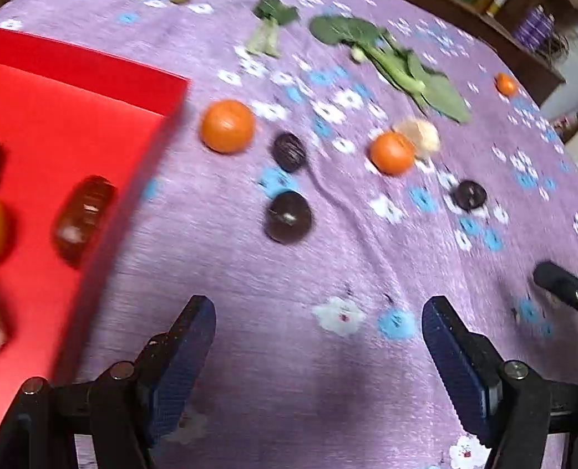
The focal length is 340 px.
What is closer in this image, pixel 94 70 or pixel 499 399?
pixel 499 399

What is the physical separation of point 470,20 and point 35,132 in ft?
5.256

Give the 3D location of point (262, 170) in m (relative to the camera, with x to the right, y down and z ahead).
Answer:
(-0.017, -0.039, 0.208)

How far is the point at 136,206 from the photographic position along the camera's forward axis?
0.166 m

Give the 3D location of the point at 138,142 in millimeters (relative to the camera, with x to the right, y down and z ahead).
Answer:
(-92, -54, 187)

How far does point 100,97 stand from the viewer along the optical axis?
7.52 inches

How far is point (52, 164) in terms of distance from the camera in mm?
157

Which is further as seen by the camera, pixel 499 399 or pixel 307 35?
pixel 307 35

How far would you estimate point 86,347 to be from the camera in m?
0.125

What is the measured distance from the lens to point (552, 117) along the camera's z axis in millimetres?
1277

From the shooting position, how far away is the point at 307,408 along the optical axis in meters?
0.142

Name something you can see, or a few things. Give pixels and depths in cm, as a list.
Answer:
- small orange (505,84): 45.2 cm
- red tray (60,97): 17.9 cm
- pale block (421,135): 24.2 cm

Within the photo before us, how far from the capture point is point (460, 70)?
1.465ft

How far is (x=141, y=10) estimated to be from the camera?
266 mm

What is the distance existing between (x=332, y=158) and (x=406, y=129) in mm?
75

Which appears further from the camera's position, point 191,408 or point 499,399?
point 191,408

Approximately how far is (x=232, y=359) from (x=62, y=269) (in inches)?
3.56

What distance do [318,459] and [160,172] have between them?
170 mm
